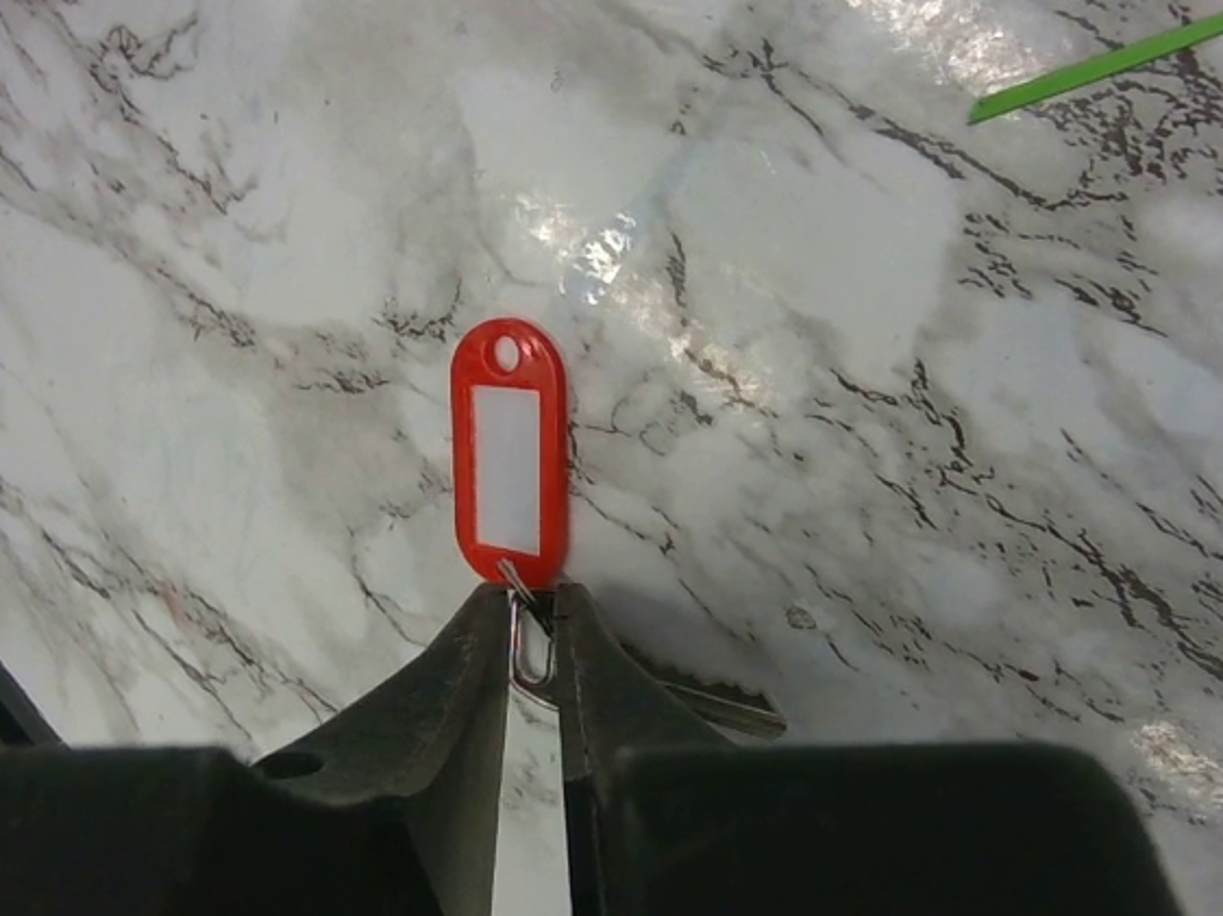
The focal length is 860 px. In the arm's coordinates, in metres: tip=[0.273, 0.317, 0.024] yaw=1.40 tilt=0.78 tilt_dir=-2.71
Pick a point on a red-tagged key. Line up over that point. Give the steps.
Red-tagged key: pixel (508, 370)
Spot straight below the gripper: (548, 590)
Gap right in the picture: about -0.007 m
Gap up in the picture: about 0.039 m
Picture right, in the arm's axes = (cos(yaw), sin(yaw)) = (cos(1.40), sin(1.40)) = (0.170, 0.985)
Picture up, in the arm's axes = (-sin(yaw), cos(yaw)) = (-0.985, 0.170)
Move = gap right * picture right + gap up * picture up = -0.007 * (0.170, 0.985) + 0.039 * (-0.985, 0.170) = (-0.040, 0.000) m
Goal = tip + move = (0.273, 0.317) + (-0.040, 0.000) = (0.233, 0.317) m
Length of the move = sqrt((-0.040)^2 + 0.000^2) = 0.040 m
Lined up before moving (within 0.02 m)? 0.040 >= 0.02, so no
